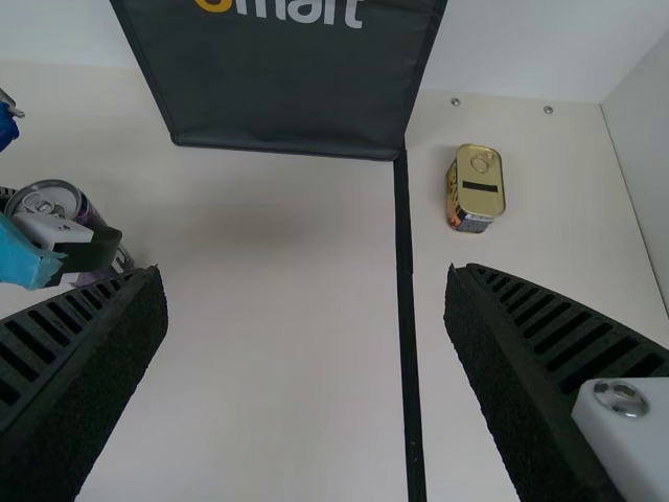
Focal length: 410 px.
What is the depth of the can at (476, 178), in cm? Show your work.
Real span ≈ 10.8 cm
Endpoints: (476, 145), (476, 232)
Span in pixels = 232 - 145 = 87 px
Distance from the camera = focal length × real span / span in pixels = 410 × 10.8 / 87 = 50.9 cm
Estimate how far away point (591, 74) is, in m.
0.576
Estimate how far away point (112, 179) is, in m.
0.501
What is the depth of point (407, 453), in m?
0.393
